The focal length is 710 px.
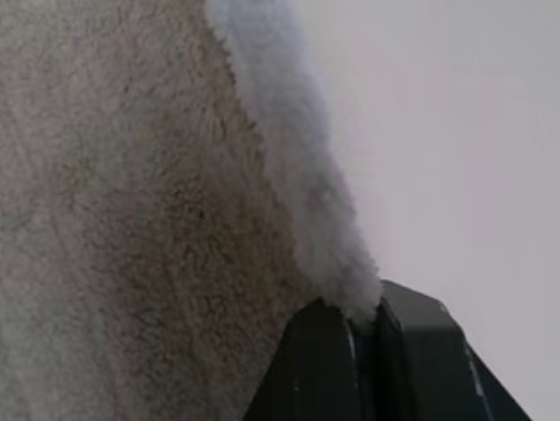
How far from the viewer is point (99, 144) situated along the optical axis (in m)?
0.094

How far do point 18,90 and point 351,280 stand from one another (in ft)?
0.160

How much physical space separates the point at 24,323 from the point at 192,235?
24 millimetres

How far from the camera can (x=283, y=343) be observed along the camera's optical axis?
7.4cm

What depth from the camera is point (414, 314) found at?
0.076 metres

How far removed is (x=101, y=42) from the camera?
0.097 meters

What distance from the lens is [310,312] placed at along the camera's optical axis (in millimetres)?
78

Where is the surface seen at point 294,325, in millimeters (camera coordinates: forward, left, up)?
(76, -2, -12)

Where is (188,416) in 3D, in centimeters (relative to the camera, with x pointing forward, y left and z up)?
(9.2, 1.2, -2.7)

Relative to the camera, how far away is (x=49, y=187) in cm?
9.1

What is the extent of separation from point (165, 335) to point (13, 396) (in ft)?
0.067

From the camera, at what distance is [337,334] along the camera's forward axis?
75mm

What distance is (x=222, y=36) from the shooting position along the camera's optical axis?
10.0cm

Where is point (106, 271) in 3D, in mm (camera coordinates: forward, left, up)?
(92, 22, -8)

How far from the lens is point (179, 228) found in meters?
0.095
